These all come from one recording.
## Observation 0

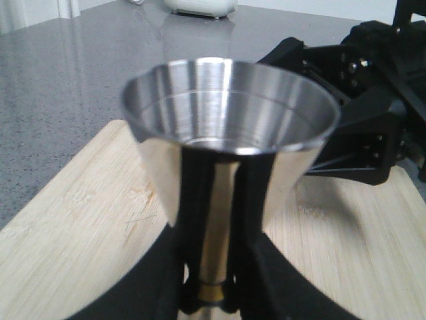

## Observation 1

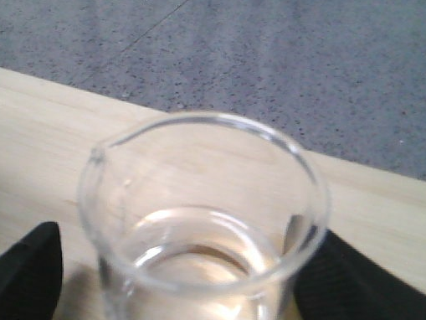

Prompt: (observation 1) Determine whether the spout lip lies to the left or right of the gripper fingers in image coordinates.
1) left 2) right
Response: 2

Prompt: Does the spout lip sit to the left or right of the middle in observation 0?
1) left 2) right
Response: 1

